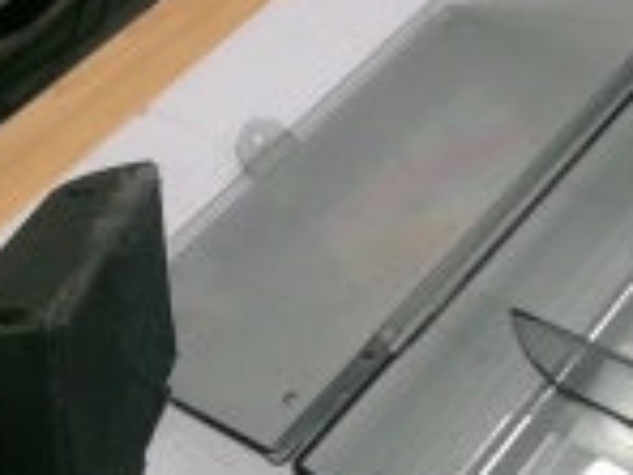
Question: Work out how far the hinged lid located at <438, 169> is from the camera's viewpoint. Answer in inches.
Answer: Close to 11.2 in.

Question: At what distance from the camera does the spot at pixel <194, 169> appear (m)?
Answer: I'd say 0.327 m.

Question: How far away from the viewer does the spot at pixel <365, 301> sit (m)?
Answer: 0.255 m or so.

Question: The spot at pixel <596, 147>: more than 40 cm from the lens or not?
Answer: no

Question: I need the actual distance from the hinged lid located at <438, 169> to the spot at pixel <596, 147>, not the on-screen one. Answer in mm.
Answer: roughly 80 mm

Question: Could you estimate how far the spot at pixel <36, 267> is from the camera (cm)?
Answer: It's 8.7 cm away.

